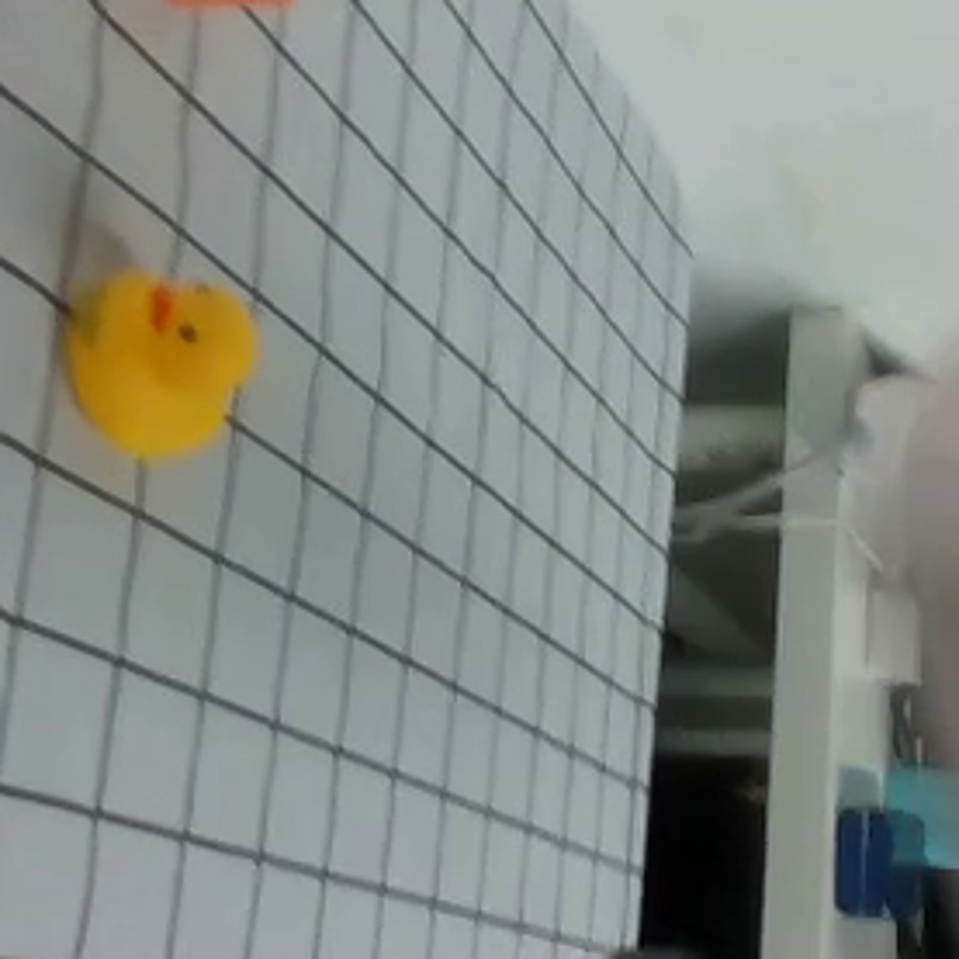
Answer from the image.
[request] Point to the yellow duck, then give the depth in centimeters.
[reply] <160, 358>, 51.5 cm
